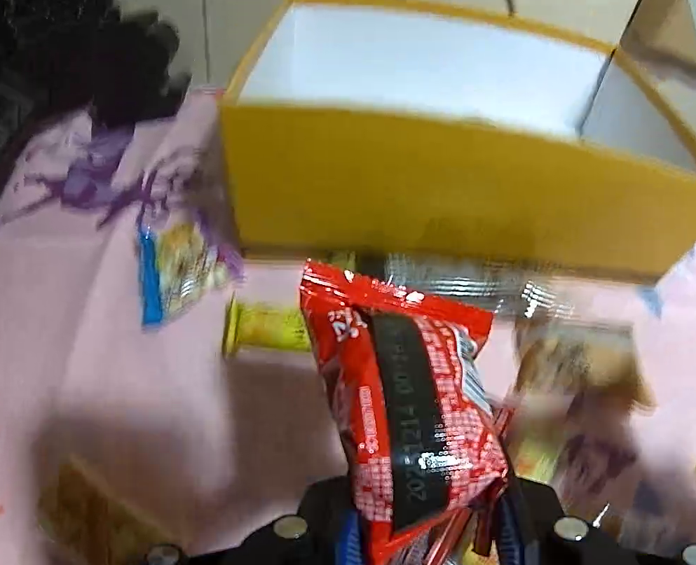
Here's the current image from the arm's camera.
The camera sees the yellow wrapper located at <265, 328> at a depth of 23.8 cm.
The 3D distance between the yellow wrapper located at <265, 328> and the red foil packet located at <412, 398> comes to 16.1 cm.
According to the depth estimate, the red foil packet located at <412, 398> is 8.9 cm from the camera.
